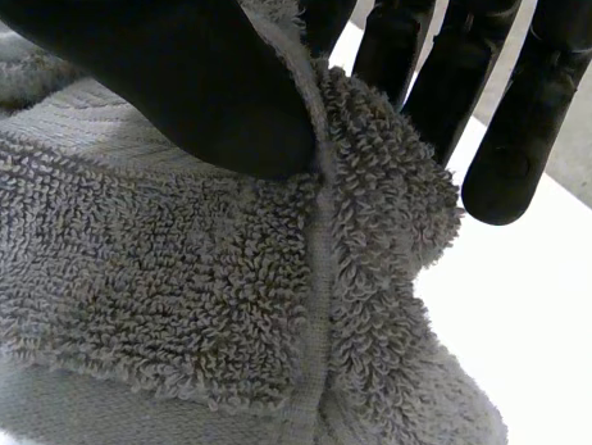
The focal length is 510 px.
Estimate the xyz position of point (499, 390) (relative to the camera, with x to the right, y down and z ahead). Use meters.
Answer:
(0.161, 0.133, 0.390)

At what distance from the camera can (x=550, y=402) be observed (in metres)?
0.397

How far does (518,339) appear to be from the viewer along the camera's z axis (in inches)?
16.86

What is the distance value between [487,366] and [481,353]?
11 mm

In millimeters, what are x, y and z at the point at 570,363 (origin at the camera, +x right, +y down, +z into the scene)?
(243, 125, 429)

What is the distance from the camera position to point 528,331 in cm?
43.7

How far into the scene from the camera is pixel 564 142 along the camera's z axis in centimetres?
57.9

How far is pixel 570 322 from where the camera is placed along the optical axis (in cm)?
46.0

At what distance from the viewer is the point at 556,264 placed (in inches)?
19.85

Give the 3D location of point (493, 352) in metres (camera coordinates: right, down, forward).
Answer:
(0.165, 0.108, 0.411)

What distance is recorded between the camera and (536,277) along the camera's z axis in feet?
1.581

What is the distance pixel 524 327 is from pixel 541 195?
20.0cm

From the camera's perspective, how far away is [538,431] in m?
0.377

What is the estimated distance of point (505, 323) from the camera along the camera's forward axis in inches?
17.07
